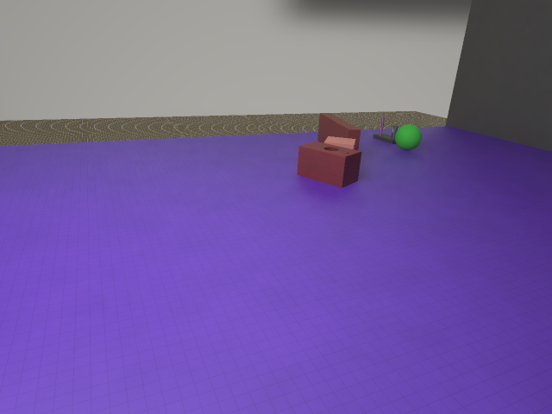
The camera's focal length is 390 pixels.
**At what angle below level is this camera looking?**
22°

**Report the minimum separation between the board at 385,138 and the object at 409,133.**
1.4 in

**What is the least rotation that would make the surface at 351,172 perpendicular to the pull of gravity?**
90°

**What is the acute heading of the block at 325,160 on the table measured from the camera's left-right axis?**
40°

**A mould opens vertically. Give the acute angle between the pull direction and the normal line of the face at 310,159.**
90°

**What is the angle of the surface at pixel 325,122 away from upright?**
1°

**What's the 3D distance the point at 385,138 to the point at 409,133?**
5.0 in

